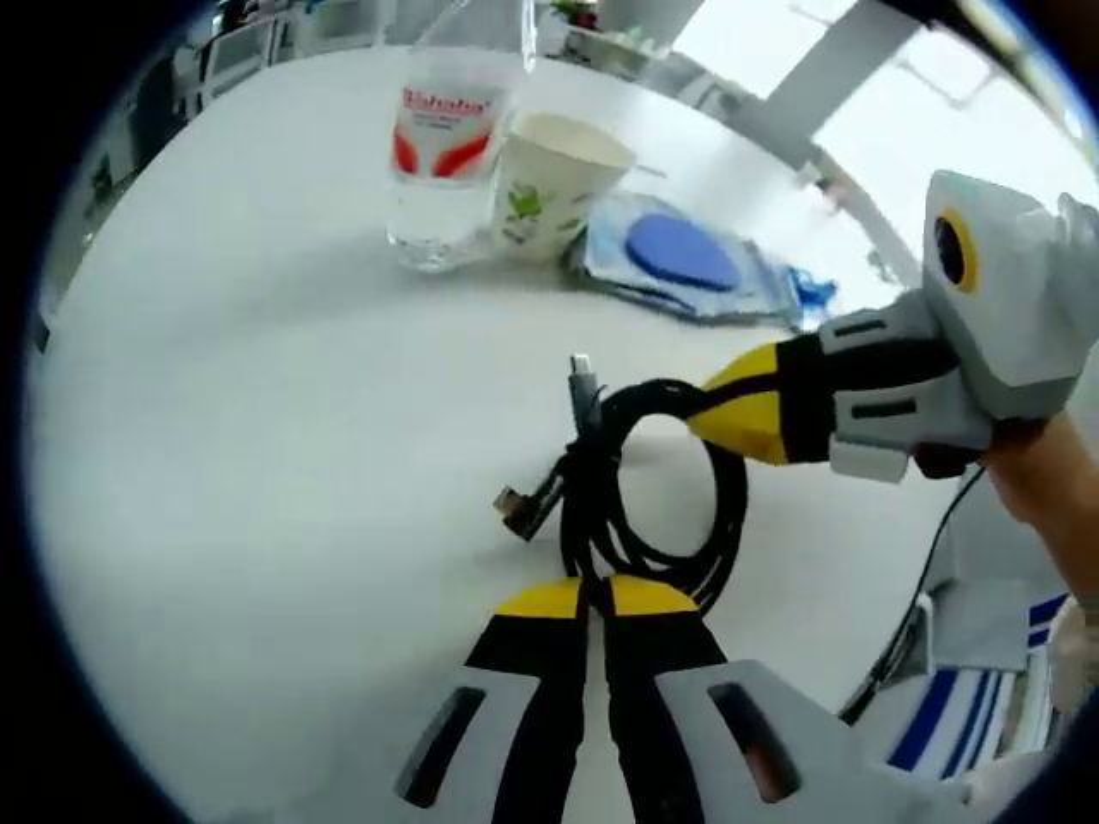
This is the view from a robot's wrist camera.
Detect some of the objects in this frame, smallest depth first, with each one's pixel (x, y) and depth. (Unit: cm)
white paper cup: [553, 169]; 14.9 cm
blue wet wipes pack: [636, 248]; 24.2 cm

